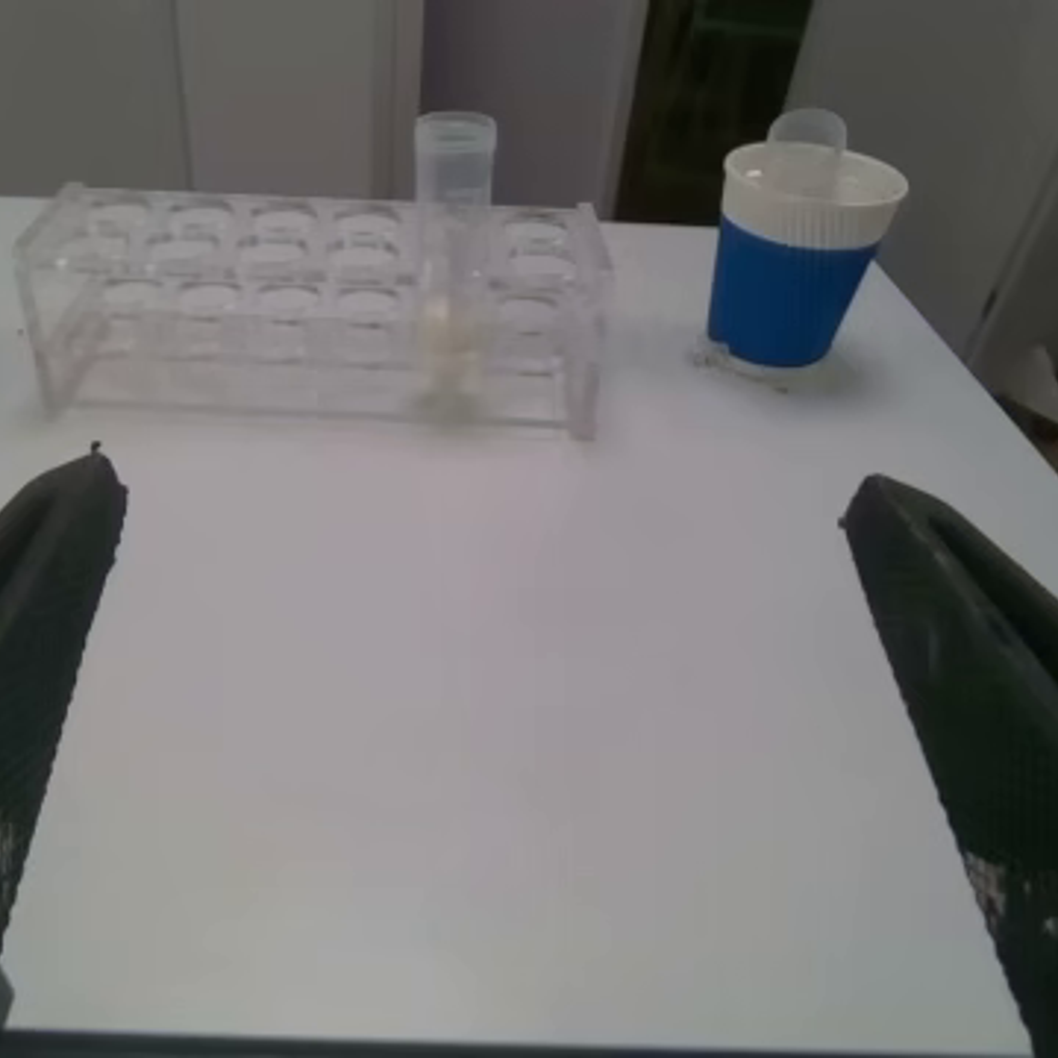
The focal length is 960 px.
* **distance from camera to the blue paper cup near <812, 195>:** 408 mm
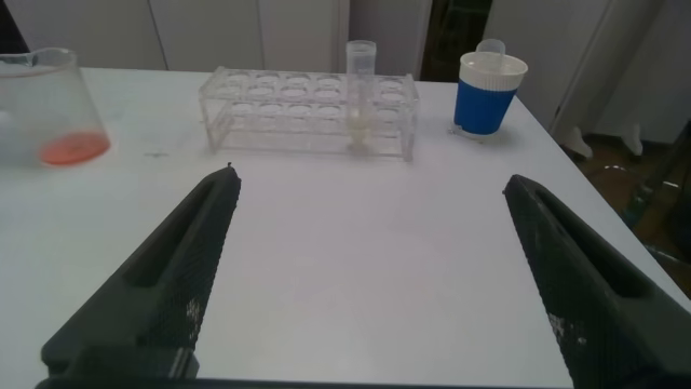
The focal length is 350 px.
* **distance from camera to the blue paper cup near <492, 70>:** 408 mm
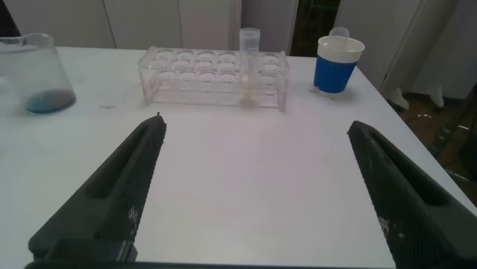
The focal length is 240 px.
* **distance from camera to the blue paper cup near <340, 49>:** 402 mm
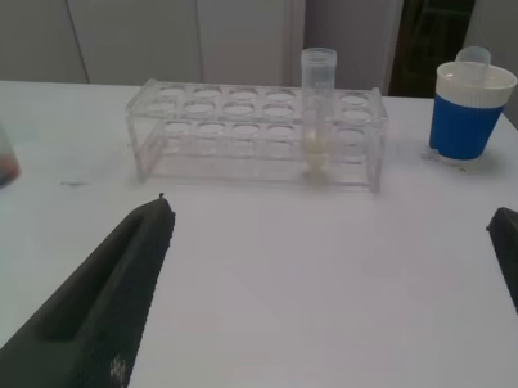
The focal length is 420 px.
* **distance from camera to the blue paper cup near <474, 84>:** 405 mm
